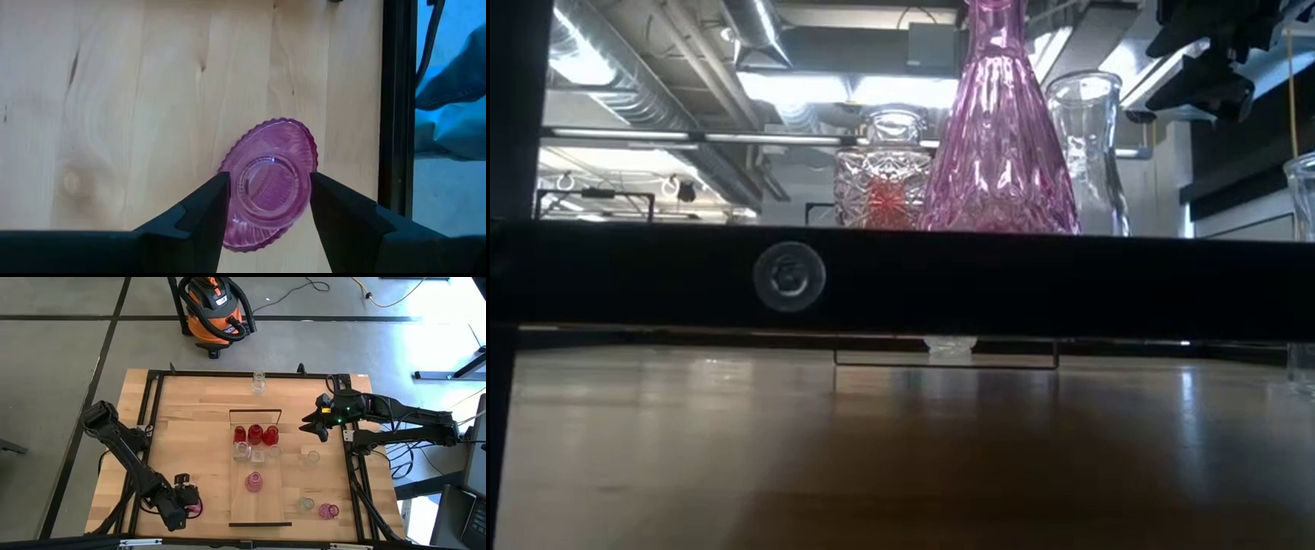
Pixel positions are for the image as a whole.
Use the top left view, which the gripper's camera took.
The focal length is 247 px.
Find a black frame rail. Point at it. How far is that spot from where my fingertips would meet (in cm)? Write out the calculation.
Where the fingertips would meet: at (268, 182), depth ≈ 11.0 cm
Black frame rail: at (396, 106), depth ≈ 19.3 cm
Ahead = object depth - fingertip depth = 19.3 - 11.0 = 8.3 cm
Right of the fingertips ≈ 10.9 cm
Down from the fingertips ≈ -4.5 cm
Total distance = √(ahead² + right² + down²) = √(8.3² + 10.9² + (-4.5)²) = 14.4 cm
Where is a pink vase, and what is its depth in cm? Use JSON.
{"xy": [268, 186], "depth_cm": 11.1}
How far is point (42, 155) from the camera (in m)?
0.160
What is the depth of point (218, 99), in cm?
17.7
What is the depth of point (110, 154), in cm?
16.6
